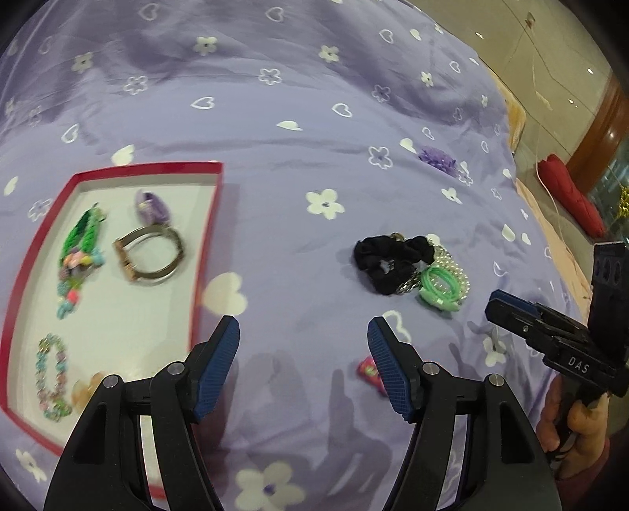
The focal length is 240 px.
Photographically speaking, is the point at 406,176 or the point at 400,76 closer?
the point at 406,176

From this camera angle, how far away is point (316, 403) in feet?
0.47

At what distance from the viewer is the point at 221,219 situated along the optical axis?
0.724 ft

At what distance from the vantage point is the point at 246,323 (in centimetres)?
17.0

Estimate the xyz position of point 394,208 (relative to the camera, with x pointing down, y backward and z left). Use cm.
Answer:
(-6.2, -28.4, -11.4)

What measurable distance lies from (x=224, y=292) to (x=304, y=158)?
19.7cm

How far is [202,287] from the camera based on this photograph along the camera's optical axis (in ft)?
0.57

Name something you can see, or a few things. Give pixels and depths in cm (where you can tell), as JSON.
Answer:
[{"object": "watch", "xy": [151, 256], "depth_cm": 18.5}, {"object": "purple flower clip", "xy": [436, 157], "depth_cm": 36.0}, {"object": "red-rimmed tray", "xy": [205, 252]}, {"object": "bead bracelet", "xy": [51, 377]}]

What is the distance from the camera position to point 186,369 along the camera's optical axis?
0.07m

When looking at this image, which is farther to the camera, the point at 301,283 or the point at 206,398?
the point at 301,283

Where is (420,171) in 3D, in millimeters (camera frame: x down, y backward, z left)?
(-141, -345, -191)

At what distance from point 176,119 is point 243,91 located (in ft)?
0.41

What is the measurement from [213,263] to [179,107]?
0.28m

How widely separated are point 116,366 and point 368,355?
19.0cm

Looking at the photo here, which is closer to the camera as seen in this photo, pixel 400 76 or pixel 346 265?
pixel 346 265

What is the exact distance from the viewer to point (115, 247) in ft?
0.53

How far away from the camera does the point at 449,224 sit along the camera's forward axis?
0.30m

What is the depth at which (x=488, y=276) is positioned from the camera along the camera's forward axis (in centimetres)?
26.3
